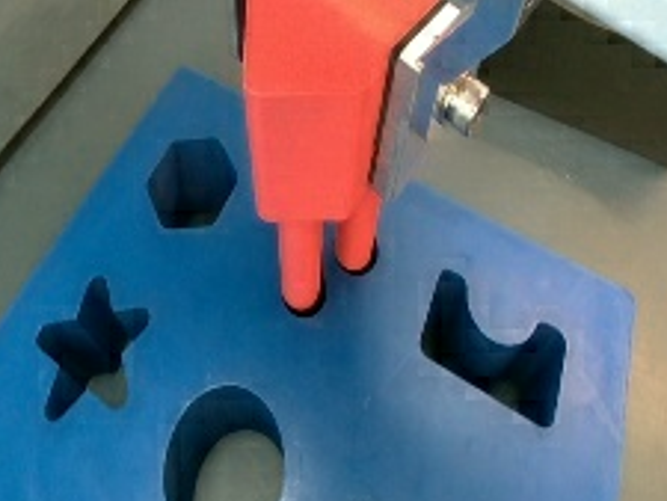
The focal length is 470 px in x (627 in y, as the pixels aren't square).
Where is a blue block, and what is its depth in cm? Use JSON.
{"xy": [428, 460], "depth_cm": 16.3}
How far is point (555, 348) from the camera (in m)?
0.186
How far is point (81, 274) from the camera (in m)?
0.203
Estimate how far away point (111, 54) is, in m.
0.341
